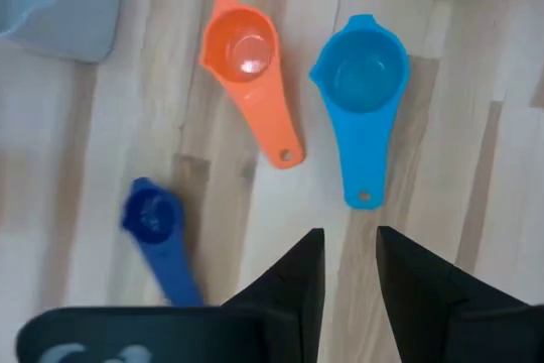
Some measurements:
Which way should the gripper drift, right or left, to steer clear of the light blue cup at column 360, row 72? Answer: left
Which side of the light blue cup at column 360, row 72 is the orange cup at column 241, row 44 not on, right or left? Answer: right
